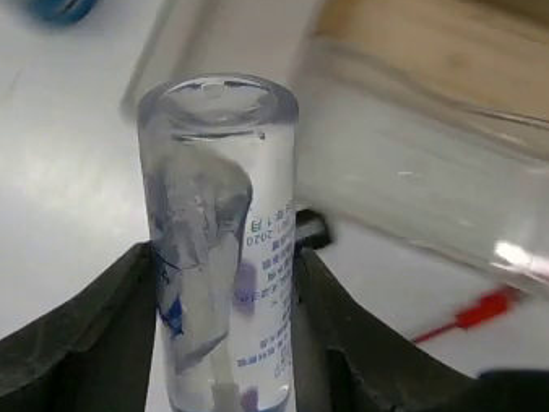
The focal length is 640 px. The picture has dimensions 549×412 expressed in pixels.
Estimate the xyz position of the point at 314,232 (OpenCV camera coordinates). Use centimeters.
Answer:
(2.2, 1.5, 36.0)

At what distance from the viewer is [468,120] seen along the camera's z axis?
0.374m

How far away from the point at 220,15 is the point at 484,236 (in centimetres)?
20.3

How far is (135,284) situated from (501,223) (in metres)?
0.296

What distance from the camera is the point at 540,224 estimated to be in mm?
370

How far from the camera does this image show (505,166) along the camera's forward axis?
0.372 metres

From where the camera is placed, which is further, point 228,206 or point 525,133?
point 525,133

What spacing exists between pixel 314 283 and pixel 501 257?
11.03 inches

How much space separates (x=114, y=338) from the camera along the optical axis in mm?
100

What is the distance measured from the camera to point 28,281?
1.218 feet

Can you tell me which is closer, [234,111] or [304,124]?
[234,111]

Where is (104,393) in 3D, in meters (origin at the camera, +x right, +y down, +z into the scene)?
(-0.025, 0.028, 0.095)

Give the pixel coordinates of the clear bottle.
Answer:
(215, 169)

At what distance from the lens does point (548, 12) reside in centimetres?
35.9

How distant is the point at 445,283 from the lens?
369 mm

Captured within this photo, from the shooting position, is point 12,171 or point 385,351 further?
point 12,171

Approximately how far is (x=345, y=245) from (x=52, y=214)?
17.3cm

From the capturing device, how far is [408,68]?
37.7 cm
